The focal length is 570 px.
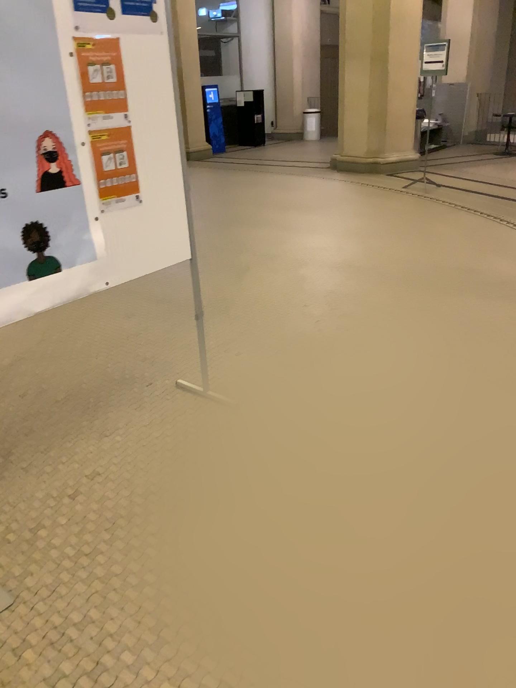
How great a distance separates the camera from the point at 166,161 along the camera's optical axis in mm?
2385

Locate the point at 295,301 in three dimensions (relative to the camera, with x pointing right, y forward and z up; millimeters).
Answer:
(279, 4098, 255)

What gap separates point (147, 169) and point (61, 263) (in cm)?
55

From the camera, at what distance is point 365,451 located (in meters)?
2.43

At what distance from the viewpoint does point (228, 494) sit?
87.1 inches

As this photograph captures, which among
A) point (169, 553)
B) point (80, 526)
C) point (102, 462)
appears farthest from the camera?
point (102, 462)

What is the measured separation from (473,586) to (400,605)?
0.25 m

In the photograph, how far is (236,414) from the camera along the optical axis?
9.00 ft

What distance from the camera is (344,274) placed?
4.57 m

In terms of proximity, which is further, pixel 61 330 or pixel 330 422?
pixel 61 330

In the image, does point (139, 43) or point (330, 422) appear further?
point (330, 422)

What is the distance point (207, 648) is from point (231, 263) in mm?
3657

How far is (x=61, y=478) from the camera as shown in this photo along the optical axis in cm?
234

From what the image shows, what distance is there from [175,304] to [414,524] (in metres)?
2.63

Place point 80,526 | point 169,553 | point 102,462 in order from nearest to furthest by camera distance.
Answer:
point 169,553 < point 80,526 < point 102,462

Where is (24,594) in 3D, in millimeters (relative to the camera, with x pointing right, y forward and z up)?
(-739, 1811, -818)

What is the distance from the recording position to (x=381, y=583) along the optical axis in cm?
179

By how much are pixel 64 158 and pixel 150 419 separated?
4.18 feet

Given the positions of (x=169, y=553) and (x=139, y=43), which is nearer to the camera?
(x=169, y=553)

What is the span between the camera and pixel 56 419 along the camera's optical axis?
2775 mm

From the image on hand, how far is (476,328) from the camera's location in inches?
140

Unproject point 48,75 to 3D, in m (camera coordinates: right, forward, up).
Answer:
(-0.69, 1.88, 0.86)

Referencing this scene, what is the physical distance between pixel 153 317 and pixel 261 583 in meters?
2.45
